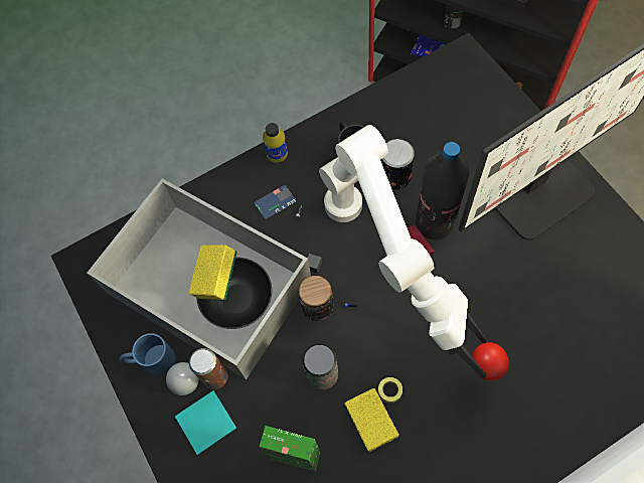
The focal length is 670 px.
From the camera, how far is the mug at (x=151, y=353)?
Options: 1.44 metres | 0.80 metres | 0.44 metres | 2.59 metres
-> 1.44 metres
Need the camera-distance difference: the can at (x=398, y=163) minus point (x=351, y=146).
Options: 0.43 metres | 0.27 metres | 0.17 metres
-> 0.27 metres
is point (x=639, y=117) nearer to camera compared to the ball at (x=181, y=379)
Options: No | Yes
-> No
